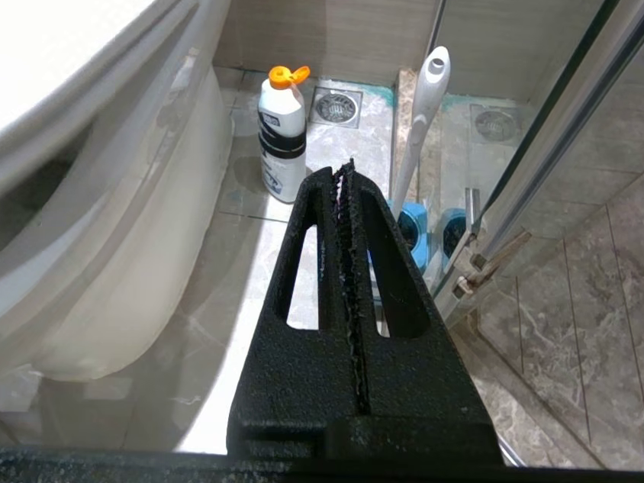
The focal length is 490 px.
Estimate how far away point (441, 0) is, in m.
0.778
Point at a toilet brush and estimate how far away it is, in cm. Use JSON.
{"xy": [425, 117], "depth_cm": 44.7}
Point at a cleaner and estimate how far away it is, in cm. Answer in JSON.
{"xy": [282, 140], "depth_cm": 70.7}
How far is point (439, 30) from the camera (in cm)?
81.5
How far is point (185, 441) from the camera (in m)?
0.633
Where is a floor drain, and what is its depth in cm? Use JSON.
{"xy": [336, 106], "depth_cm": 95.7}
